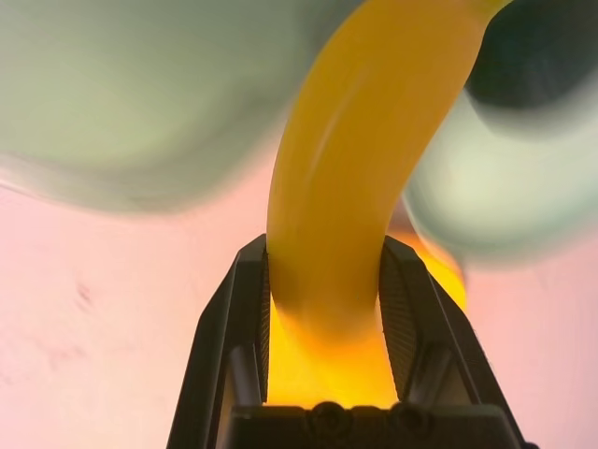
From this vantage point, how far off is the banana at pixel (359, 168) in centimeters? -> 9
Point (383, 174) nearer to the lens than point (322, 347)? -> Yes
Point (288, 279) is how far from the camera in centimeters? -> 11
Give an estimate of the distance between the banana at pixel (359, 168) and point (288, 279). [centimeters] -> 4
If you measured from the camera, would point (247, 314) or point (23, 20) be closer? -> point (247, 314)
What depth would a depth sensor at the camera report for point (461, 348) in centimeters? -> 8
How far are point (322, 347) and point (346, 166) from each other in centimeters? -> 6
